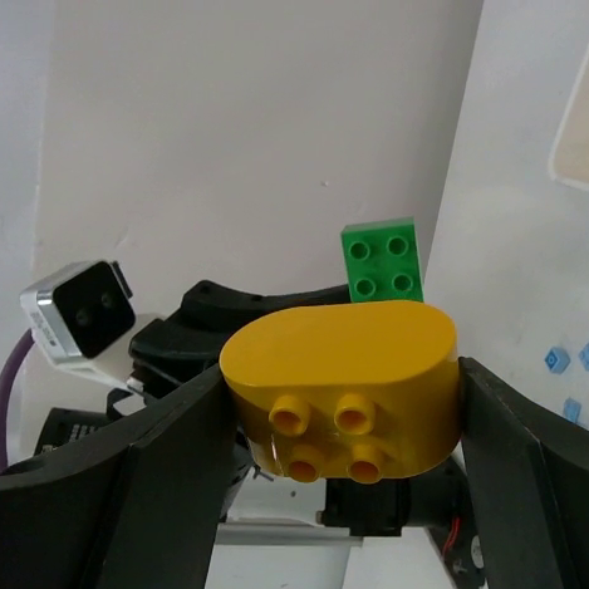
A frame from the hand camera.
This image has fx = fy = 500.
**Question:** If a depth image from this camera shows near things brighter, would the green lego at [382, 260] appear brighter than the yellow-orange lego at [343, 388]?
**Answer:** no

**Question:** If a photographer sorted just the yellow-orange lego at [343, 388] and the green lego at [382, 260] into near and far layers, would the green lego at [382, 260] go in the foreground or the background?
**Answer:** the background

